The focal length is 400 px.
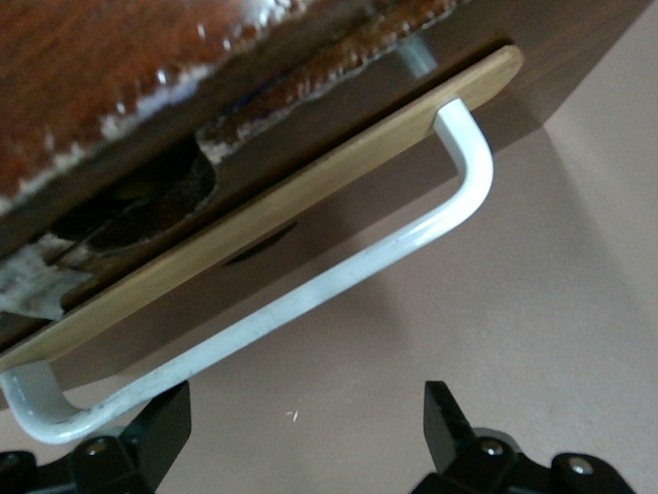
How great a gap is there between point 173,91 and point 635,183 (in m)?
0.27

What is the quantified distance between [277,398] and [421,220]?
198mm

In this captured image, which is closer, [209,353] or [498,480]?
[498,480]

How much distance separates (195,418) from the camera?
274 mm

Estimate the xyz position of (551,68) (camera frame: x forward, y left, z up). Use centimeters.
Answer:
(14.1, -7.8, 6.5)

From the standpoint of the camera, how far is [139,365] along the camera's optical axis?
28.5 cm

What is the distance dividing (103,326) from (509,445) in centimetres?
13.2

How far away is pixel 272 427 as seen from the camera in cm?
26.4

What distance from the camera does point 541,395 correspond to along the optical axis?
0.782 ft

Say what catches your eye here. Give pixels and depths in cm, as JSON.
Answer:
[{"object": "handle", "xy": [307, 300], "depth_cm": 11.3}]

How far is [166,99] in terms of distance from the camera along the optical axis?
0.217 ft

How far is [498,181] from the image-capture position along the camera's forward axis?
254 millimetres

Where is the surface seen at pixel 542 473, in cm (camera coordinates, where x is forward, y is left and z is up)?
(10.1, -5.4, -5.7)

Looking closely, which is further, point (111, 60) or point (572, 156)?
point (572, 156)

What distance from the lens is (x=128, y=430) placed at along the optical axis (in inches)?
4.52

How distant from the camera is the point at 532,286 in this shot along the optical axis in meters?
0.24

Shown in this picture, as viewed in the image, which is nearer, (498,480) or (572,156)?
(498,480)

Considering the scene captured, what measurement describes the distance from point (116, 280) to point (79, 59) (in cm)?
6.6
